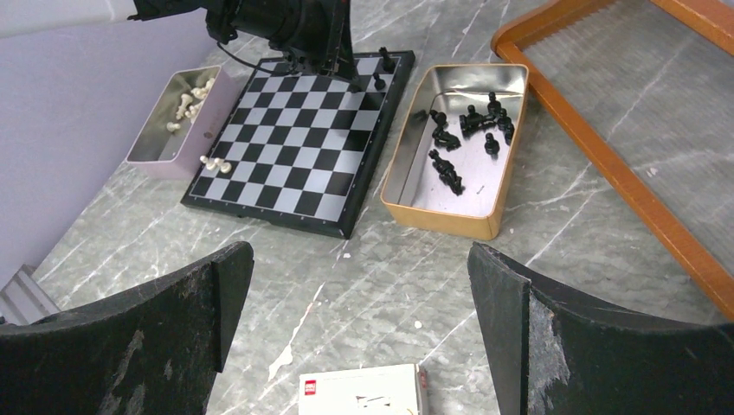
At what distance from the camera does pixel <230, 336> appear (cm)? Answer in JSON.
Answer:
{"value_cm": 12.9}
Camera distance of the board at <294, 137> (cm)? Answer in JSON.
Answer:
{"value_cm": 52.1}
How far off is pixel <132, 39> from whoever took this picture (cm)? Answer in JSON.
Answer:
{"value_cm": 65.0}
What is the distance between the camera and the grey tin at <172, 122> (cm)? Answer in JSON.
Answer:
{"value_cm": 65.7}
